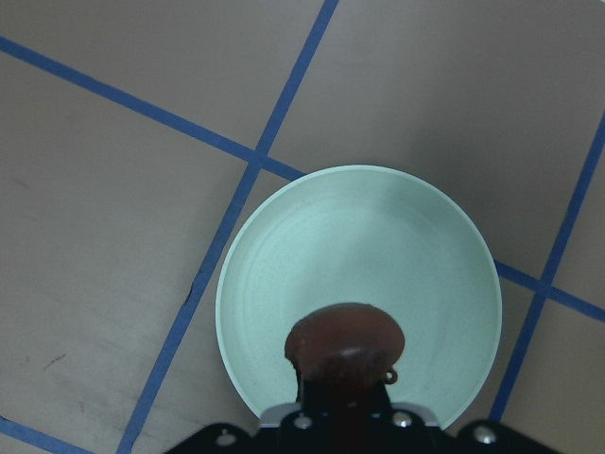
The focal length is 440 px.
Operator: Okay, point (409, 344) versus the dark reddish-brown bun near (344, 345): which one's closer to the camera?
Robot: The dark reddish-brown bun near (344, 345)
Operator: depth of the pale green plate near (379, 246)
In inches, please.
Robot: 12.8 in
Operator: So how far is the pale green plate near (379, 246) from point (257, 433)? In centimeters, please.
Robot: 22.3 cm
